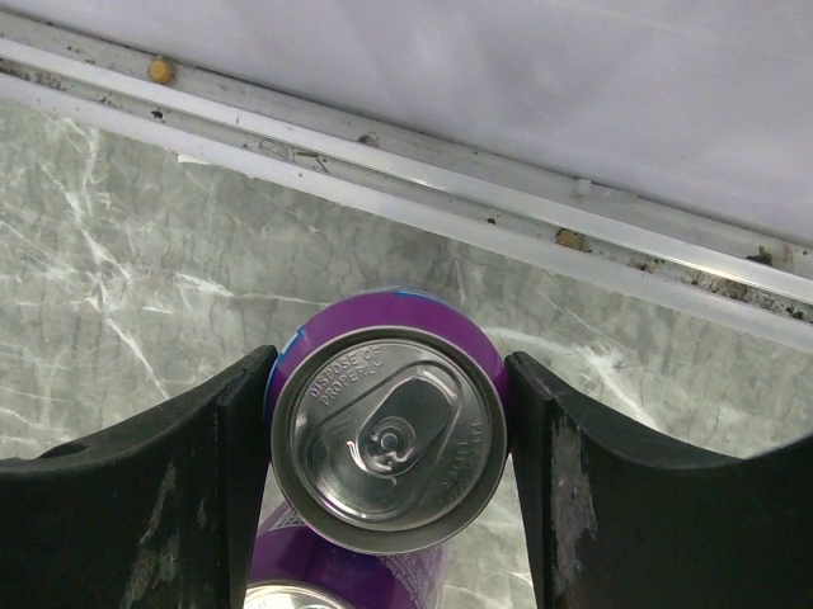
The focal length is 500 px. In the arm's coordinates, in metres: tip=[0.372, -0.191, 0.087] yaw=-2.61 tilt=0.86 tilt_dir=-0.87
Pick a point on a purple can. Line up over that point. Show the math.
Purple can: at (388, 438)
Going straight down, the gripper lands at: (405, 357)
Gap right in the picture ≈ 0.003 m
Gap up in the picture ≈ -0.015 m
Picture right, in the arm's axes = (cos(yaw), sin(yaw)) = (cos(-2.61), sin(-2.61)) = (-0.862, -0.507)
Picture up, in the arm's axes = (-sin(yaw), cos(yaw)) = (0.507, -0.862)
Move = gap right · picture right + gap up · picture up = 0.003 · (-0.862, -0.507) + (-0.015) · (0.507, -0.862) = (-0.010, 0.011) m
Target = tip + move = (0.372, -0.191) + (-0.010, 0.011) = (0.362, -0.180) m
Distance to move = √((-0.010)² + 0.011²) = 0.015 m
Lined up before moving (within 0.02 m)? 0.015 < 0.02, so yes
